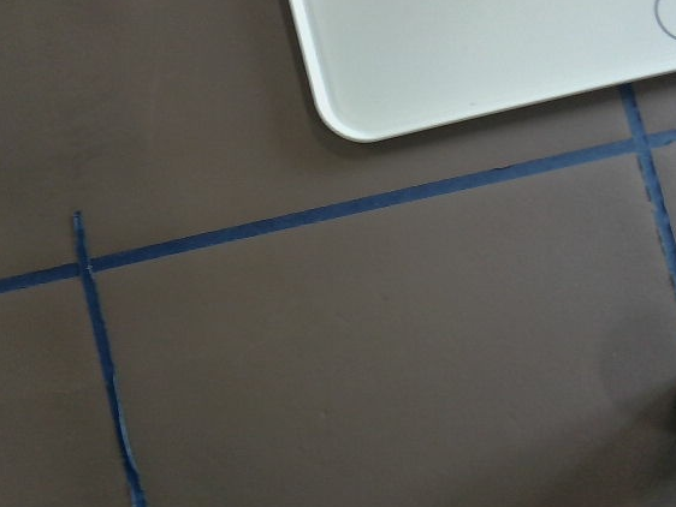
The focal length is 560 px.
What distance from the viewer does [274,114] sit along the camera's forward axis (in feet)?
1.33

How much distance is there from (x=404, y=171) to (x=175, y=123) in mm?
170

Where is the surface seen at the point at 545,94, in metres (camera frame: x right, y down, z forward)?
(0.149, -0.114, 0.404)

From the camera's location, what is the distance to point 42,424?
0.40 meters

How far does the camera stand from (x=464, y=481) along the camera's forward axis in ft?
1.31

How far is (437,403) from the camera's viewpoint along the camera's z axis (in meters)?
0.40

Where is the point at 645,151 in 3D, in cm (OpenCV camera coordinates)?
(22.0, -7.3, 40.5)

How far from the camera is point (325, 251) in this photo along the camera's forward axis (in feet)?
1.32

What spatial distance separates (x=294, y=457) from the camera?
40.0 centimetres

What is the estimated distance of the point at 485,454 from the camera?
0.40 meters

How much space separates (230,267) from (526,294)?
0.698 ft

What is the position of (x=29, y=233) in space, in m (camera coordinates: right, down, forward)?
(-0.225, -0.014, 0.402)

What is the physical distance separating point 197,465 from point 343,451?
0.10 m

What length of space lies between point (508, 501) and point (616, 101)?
0.30 metres

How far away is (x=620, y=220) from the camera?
1.325 ft

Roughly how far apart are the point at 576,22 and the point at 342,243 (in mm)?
232

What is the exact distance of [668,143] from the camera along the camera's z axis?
0.41 m
